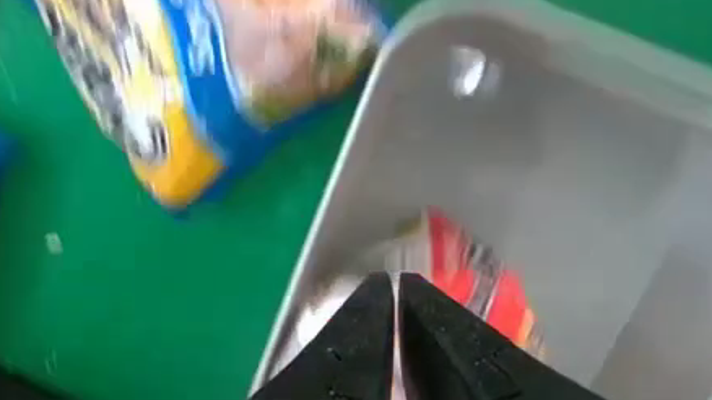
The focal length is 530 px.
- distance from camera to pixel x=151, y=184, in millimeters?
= 202
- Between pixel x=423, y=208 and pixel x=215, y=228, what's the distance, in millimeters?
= 92
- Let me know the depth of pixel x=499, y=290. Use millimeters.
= 151
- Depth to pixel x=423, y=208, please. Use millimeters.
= 224
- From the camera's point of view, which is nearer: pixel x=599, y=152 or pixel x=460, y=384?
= pixel x=460, y=384
